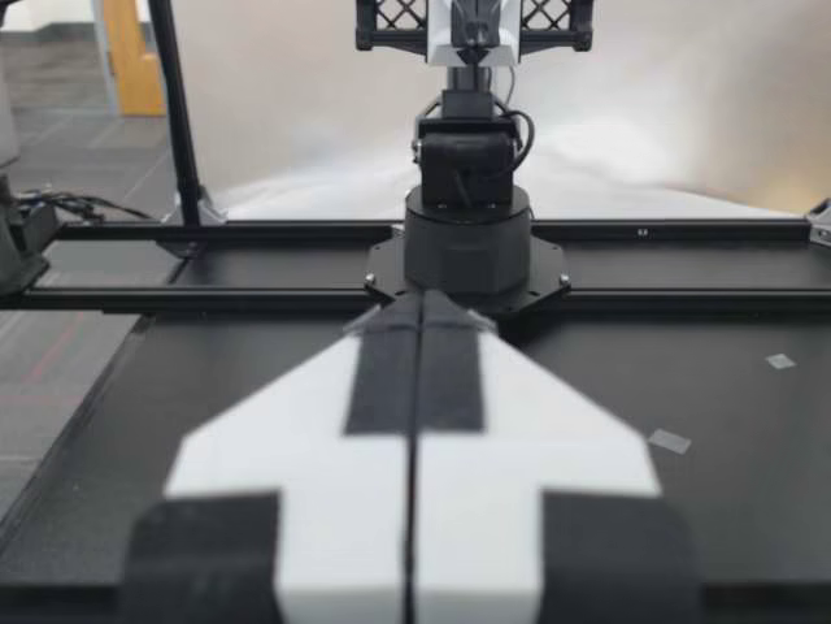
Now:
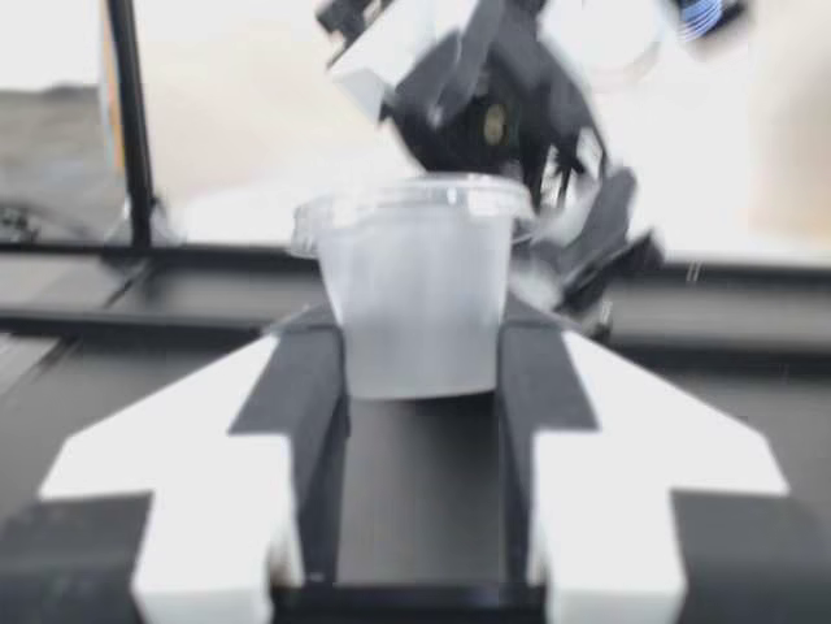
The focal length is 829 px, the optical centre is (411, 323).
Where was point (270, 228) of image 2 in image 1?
[294, 204]
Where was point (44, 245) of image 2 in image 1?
[112, 226]
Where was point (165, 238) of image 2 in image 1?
[211, 217]
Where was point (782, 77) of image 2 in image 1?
[718, 58]
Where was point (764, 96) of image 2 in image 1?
[703, 75]
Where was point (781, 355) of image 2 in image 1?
[704, 299]
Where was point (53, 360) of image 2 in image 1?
[143, 331]
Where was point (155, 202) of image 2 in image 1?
[200, 188]
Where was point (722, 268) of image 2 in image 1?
[668, 224]
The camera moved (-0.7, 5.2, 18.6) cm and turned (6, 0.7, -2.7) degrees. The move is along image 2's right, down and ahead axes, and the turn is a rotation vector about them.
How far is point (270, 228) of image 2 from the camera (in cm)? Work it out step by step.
Match in image 1: (294, 204)
Lens distortion: small
With the camera's turn undone = (294, 204) rotated by (-6, -0.7, 2.7) degrees = (289, 286)
Disparity in y = 286 − 228 = 58 px
Pixels from centre = 286 − 323 = -37 px
Depth = (focal length × move down − pixels from centre × move ahead) / disparity = (829 × 5.2 − (-37) × 18.6) / 58 = (4310.8 − (-688.2)) / 58 = 4999 / 58 = 86.2 cm
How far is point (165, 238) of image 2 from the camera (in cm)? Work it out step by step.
Match in image 1: (211, 217)
Lens distortion: small
With the camera's turn undone = (211, 217) rotated by (-6, -0.7, 2.7) degrees = (205, 295)
Disparity in y = 295 − 238 = 57 px
Pixels from centre = 295 − 323 = -28 px
Depth = (focal length × move down − pixels from centre × move ahead) / disparity = (829 × 5.2 − (-28) × 18.6) / 57 = (4310.8 − (-520.8)) / 57 = 4831.6 / 57 = 84.8 cm
